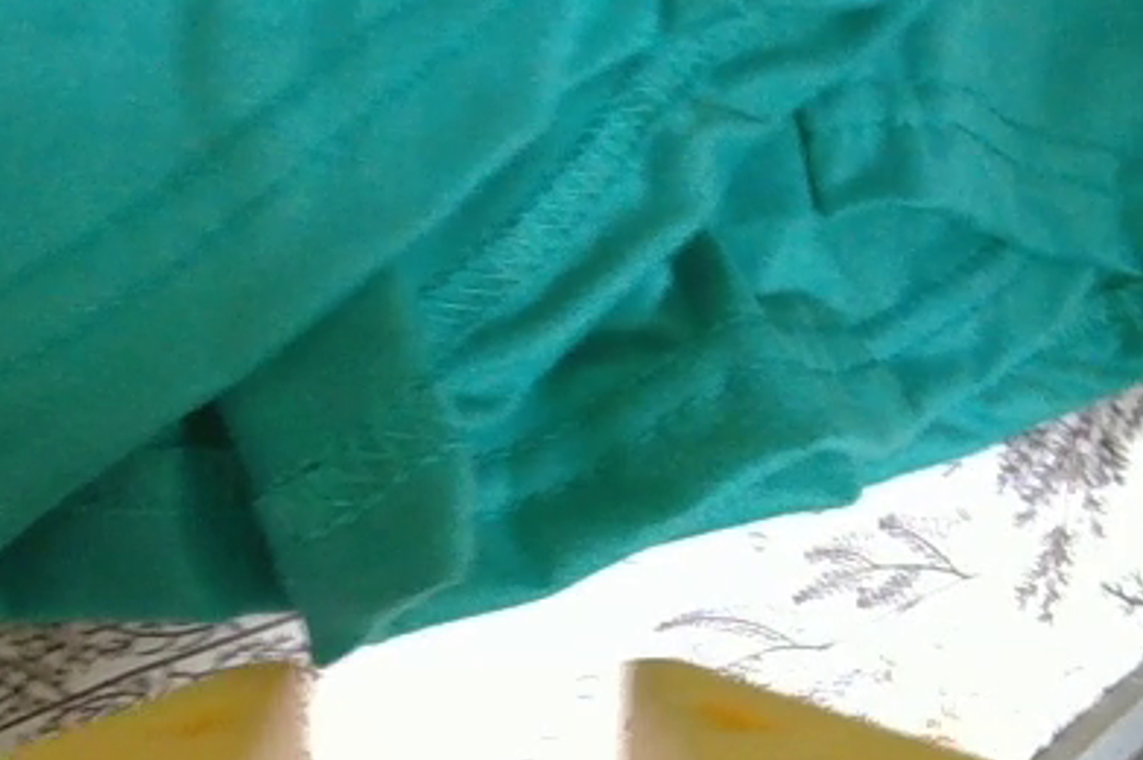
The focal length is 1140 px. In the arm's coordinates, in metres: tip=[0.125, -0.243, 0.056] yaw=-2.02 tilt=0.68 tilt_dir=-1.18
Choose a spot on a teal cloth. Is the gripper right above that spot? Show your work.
Teal cloth: at (472, 97)
Where the gripper would land: (344, 641)
Gap right in the picture ~ 0.020 m
Gap up in the picture ~ 0.060 m
Picture right, in the arm's axes = (cos(yaw), sin(yaw)) = (cos(-2.02), sin(-2.02)) = (-0.434, -0.901)
Picture up, in the arm's axes = (-sin(yaw), cos(yaw)) = (0.901, -0.434)
Move = gap right * picture right + gap up * picture up = 0.020 * (-0.434, -0.901) + 0.060 * (0.901, -0.434) = (0.045, -0.044) m
New position = tip + move = (0.125, -0.243) + (0.045, -0.044) = (0.170, -0.287) m
Distance to move = sqrt(0.045**2 + (-0.044)**2) = 0.063 m
Lined up (within 0.02 m)? 0.063 >= 0.02, so no
